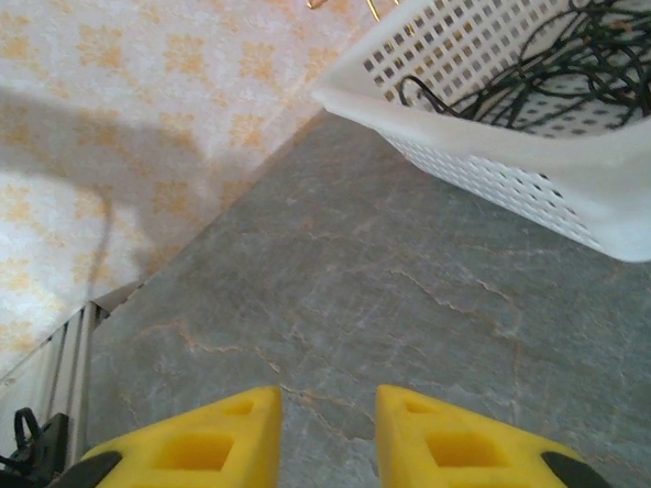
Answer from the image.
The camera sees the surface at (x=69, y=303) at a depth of five hundred ninety-four millimetres.
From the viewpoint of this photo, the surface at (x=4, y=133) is four hundred ninety-five millimetres away.
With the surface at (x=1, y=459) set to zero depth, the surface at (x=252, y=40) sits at two hundred forty-seven millimetres.
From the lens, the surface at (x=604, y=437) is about one hundred sixty-four millimetres away.
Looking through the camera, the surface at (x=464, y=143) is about one hundred sixty millimetres away.
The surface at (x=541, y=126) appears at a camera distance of two hundred ninety-one millimetres.
